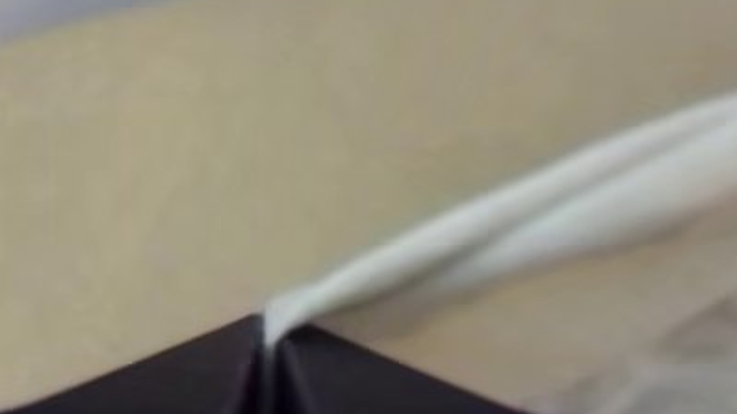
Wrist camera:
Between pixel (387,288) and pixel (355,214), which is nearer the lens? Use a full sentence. Comparing pixel (355,214) and pixel (387,288), the smaller distance from the camera belongs to pixel (387,288).
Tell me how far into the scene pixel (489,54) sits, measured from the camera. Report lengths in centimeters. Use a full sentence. The depth of pixel (489,54) is 32.6 cm.
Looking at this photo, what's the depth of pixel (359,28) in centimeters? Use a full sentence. As far as I can tell, pixel (359,28) is 34.6 cm from the camera.
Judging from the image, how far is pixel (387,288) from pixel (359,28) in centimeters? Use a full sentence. The 3D distance between pixel (387,288) and pixel (359,28) comes to 25.5 cm.
